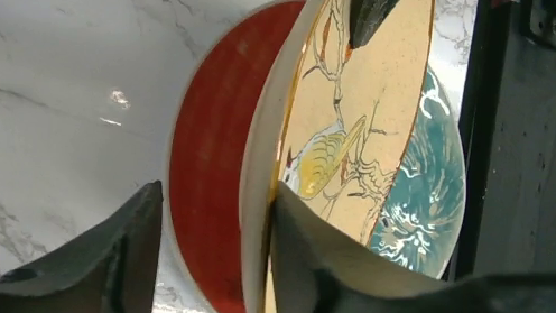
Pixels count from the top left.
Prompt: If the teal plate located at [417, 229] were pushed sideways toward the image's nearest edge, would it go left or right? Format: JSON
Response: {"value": "right"}

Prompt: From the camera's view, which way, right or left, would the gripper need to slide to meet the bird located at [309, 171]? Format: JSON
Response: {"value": "right"}

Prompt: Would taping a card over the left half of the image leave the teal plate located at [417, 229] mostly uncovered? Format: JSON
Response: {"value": "yes"}

